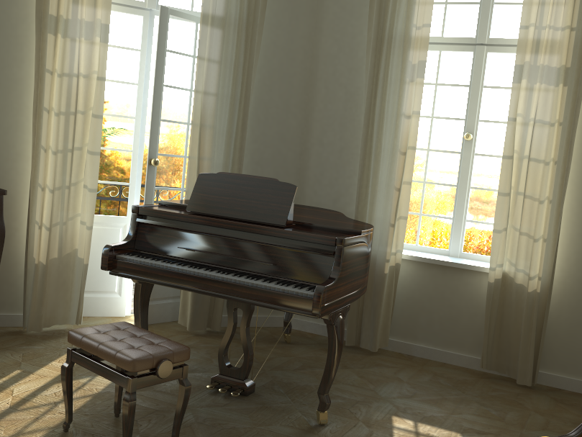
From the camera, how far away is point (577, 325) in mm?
4881

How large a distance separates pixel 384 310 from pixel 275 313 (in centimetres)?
112

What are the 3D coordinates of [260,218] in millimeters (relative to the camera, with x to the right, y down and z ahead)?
(-188, 0, 3901)

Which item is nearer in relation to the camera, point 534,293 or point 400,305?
point 534,293

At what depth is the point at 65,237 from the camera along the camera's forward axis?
5122 millimetres

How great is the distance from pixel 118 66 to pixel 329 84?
1833 mm

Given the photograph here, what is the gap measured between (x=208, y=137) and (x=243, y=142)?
0.30 meters

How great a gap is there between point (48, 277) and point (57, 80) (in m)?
1.53

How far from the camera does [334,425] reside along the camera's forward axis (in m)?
3.85

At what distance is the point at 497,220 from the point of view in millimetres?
4937

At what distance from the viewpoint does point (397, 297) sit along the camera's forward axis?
5498 mm

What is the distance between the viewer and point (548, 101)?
473 cm

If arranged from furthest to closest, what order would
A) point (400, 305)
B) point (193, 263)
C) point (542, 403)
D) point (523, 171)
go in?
point (400, 305)
point (523, 171)
point (542, 403)
point (193, 263)

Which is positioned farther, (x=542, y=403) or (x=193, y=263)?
(x=542, y=403)

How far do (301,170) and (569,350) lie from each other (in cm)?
271

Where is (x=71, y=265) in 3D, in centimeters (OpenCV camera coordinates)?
(-177, 38, 522)

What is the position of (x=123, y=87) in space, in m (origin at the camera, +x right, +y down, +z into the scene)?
(-1.44, -1.13, 5.56)

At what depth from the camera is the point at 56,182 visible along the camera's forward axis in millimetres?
5000

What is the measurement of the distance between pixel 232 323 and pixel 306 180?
198 cm

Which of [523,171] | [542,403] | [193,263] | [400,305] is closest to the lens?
[193,263]

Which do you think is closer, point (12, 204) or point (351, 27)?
point (12, 204)

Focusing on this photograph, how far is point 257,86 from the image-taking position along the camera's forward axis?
18.4ft

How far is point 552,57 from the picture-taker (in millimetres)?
4699
